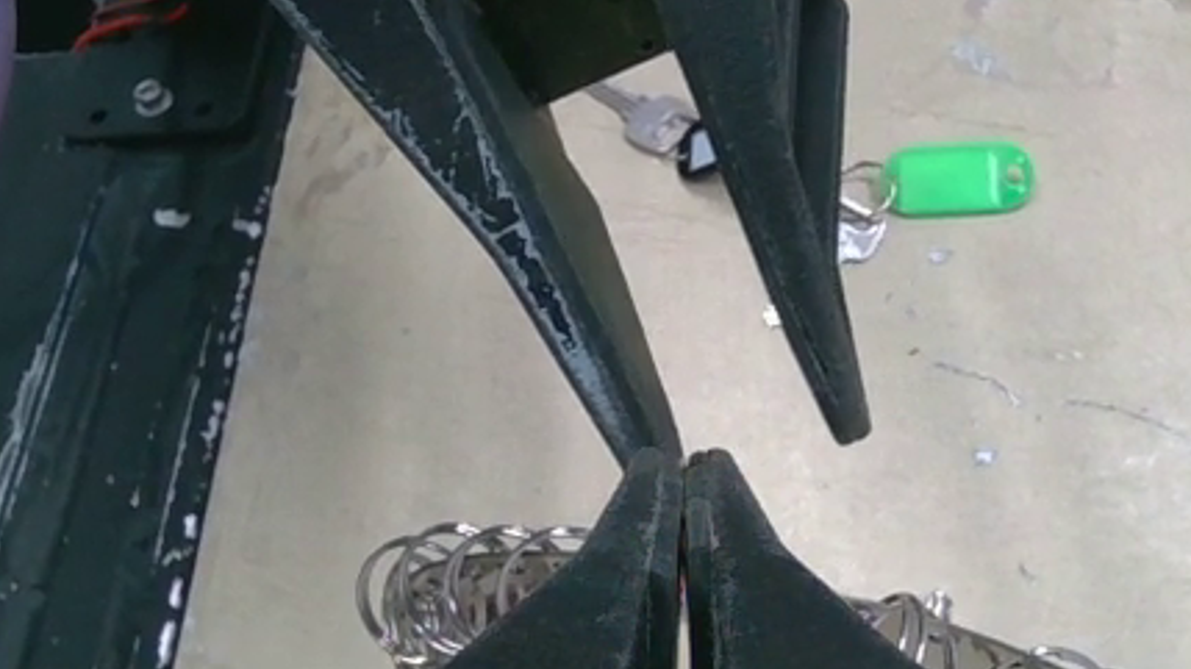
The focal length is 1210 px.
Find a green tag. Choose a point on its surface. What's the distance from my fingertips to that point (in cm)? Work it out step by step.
Where the fingertips would meet: pixel (684, 473), depth ≈ 15.0 cm
Green tag: pixel (956, 179), depth ≈ 38.3 cm
Forward = object depth - fingertip depth = 38.3 - 15.0 = 23.3 cm
Right of the fingertips ≈ 8.4 cm
Down from the fingertips ≈ -6.9 cm
Distance = √(forward² + right² + down²) = √(23.3² + 8.4² + (-6.9)²) = 25.7 cm
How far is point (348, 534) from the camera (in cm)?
35.0
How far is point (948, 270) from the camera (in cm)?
37.7
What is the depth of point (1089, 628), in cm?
31.4
